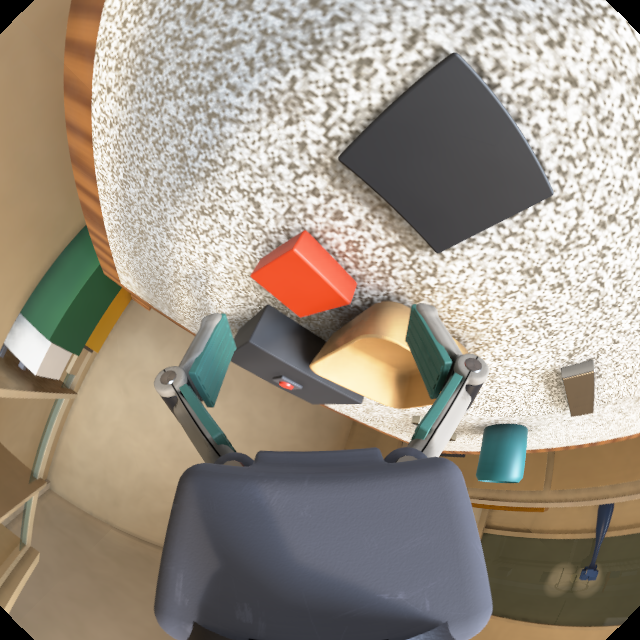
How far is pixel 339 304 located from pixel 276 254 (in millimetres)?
59

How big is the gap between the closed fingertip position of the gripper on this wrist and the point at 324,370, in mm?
148

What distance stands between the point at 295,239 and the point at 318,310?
2.51 inches

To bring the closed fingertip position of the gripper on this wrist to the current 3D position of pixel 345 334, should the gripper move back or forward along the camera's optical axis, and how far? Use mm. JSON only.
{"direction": "forward", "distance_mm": 79}

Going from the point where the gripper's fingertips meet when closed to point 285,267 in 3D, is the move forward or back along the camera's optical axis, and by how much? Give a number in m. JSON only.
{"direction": "forward", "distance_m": 0.040}

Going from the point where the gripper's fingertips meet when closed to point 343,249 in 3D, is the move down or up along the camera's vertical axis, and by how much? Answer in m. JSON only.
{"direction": "up", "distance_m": 0.052}

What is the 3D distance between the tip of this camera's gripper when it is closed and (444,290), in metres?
0.10

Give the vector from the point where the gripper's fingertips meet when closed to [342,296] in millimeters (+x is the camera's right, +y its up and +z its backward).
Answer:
(17, 20, -47)

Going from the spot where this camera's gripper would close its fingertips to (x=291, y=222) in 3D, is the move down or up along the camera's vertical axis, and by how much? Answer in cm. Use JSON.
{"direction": "up", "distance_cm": 7.0}

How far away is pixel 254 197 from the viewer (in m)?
0.16

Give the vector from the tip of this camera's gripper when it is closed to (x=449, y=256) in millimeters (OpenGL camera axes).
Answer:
(82, 43, -9)

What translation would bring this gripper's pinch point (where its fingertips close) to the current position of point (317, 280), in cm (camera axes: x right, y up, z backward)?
(-0.1, 3.1, -4.1)

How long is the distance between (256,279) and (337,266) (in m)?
0.07

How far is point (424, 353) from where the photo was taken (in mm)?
112

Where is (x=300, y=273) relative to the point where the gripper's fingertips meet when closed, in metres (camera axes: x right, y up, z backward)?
(-0.013, 0.036, -0.040)

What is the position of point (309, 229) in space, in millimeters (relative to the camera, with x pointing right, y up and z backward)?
(-7, 62, -169)

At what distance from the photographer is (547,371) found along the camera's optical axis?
0.646ft

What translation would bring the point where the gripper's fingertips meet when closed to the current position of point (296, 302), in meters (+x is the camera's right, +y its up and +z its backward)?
(-0.019, 0.018, -0.074)

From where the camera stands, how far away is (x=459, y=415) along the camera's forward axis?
0.08m

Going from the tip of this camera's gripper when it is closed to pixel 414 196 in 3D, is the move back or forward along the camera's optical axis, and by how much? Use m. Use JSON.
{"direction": "back", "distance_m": 0.022}
